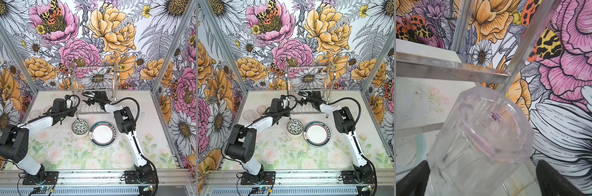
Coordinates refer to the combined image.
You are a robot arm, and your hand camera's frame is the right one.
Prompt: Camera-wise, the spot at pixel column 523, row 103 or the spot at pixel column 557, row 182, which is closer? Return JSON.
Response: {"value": "spot at pixel column 557, row 182"}

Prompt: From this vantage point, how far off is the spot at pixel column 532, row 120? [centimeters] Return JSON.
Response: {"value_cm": 27.6}

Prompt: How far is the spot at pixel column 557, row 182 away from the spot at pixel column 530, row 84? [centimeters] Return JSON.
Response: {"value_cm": 22.9}

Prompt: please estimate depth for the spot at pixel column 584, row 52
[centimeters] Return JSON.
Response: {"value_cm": 20.7}

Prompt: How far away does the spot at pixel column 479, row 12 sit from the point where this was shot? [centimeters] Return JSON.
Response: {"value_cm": 43.7}

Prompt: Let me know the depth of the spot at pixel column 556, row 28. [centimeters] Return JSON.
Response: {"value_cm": 24.0}

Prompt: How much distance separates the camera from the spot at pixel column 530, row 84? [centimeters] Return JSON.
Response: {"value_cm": 28.1}

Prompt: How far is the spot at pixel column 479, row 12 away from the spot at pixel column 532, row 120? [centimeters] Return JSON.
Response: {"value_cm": 42.4}

